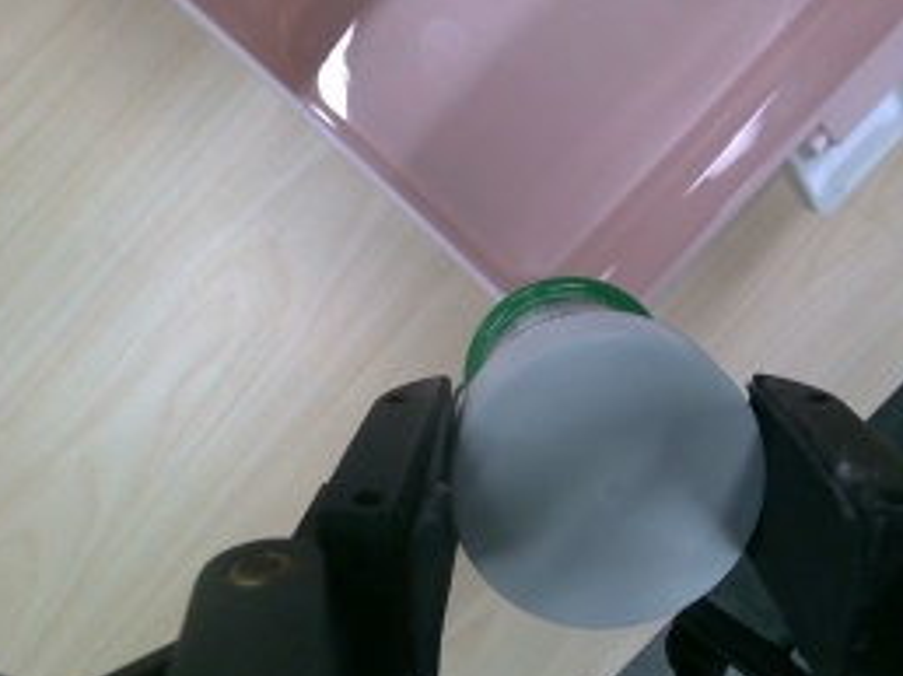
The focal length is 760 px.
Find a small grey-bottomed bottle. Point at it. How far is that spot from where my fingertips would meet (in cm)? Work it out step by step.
Where the fingertips would meet: at (593, 439), depth ≈ 11.4 cm
Small grey-bottomed bottle: at (610, 478), depth ≈ 9.4 cm
Ahead = object depth - fingertip depth = 9.4 - 11.4 = -2.0 cm
Right of the fingertips ≈ 0.1 cm
Down from the fingertips ≈ 0.4 cm
Distance = sqrt(ahead^2 + right^2 + down^2) = sqrt((-2.0)^2 + 0.1^2 + 0.4^2) = 2.0 cm
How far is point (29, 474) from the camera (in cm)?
32.0
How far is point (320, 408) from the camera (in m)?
0.33
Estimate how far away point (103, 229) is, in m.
0.30
